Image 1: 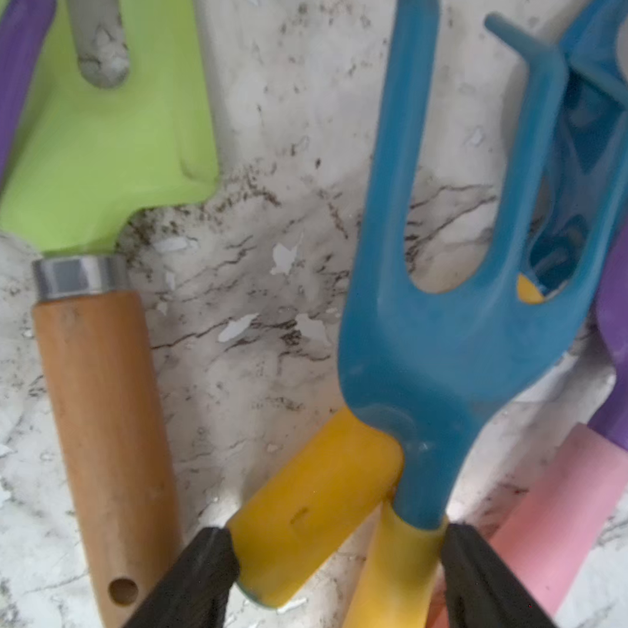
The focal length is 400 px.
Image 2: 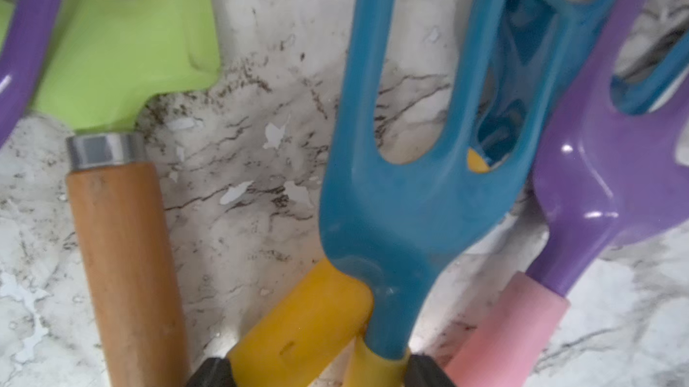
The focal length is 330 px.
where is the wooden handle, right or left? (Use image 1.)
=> left
